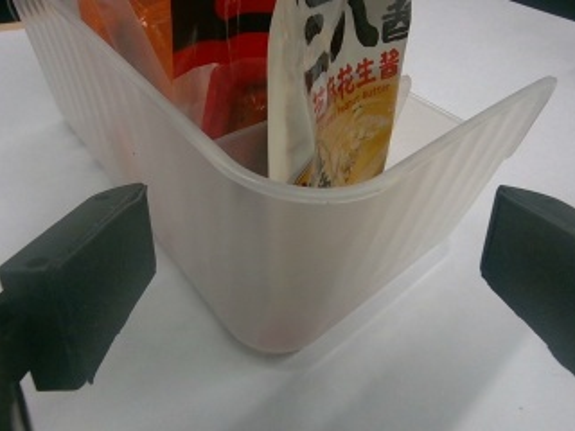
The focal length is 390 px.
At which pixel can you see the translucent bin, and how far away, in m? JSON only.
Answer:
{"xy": [308, 243], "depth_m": 0.086}

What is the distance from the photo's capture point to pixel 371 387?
14.0 cm

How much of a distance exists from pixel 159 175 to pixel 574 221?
0.108m

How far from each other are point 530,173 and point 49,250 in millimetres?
273

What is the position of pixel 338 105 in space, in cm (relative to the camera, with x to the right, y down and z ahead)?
(1.5, -3.2, 11.1)

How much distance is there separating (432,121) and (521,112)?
2.81 inches

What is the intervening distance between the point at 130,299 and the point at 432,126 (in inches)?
6.56

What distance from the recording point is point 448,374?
147 millimetres

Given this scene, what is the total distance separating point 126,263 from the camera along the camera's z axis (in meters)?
0.083

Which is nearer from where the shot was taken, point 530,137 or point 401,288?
point 401,288

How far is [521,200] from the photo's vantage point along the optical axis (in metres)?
0.085

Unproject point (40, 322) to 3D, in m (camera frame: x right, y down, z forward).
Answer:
(-0.041, 0.018, 0.064)

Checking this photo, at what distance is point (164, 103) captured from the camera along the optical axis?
0.094 metres

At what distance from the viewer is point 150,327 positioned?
0.149 meters

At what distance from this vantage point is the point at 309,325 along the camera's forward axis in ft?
0.428

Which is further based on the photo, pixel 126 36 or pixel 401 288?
pixel 401 288

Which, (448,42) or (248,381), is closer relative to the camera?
(248,381)

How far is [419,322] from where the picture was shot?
0.162m
